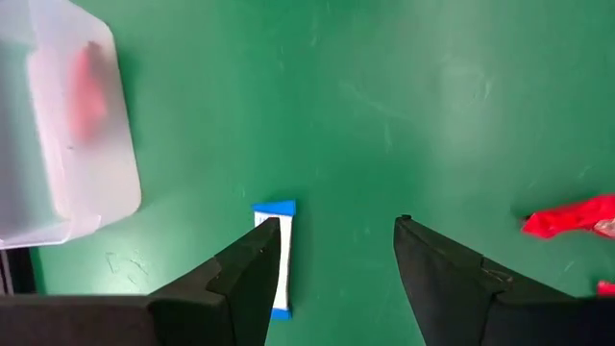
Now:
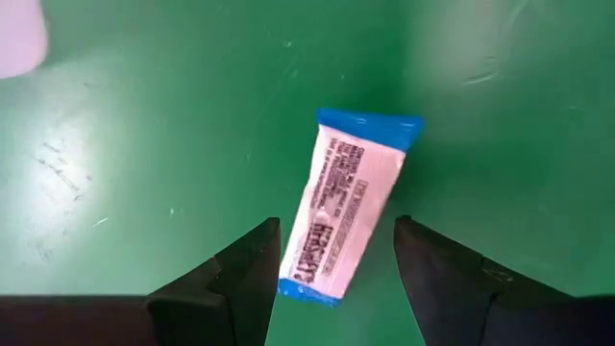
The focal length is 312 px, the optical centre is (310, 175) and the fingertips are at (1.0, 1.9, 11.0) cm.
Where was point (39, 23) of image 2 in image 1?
[136, 180]
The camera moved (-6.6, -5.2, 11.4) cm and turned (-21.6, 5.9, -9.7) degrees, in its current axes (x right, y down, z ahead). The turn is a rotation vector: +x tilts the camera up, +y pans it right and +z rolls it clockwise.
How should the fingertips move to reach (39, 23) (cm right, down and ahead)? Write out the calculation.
In image 1: (136, 180)
Lens distortion: small
With the camera's turn undone = (136, 180) rotated by (21.6, -5.9, 9.7) degrees = (85, 15)
Parallax in x = 85 - 39 = 46 px
Pixels from centre = 85 - 310 = -225 px
Depth = (focal length · move right - pixels from centre · move ahead) / parallax = (312 · (-6.6) - (-225) · 11.4) / 46 = (-2059.2 - (-2565)) / 46 = 505.8 / 46 = 11.0 cm
Right of the camera = (x - centre x) · depth / focal length = (39 - 310) · 11.0 / 312 = -9.6 cm
Down from the camera = (y - centre y) · depth / focal length = (23 - 175) · 11.0 / 312 = -5.4 cm
Offset = (right, down, depth) - fingertips = (-9.6, -5.4, 11.0) - (1.0, 1.9, 11.0) = (-10.6, -7.3, 0.0) cm
If I closed now, would that point be between the fingertips? no
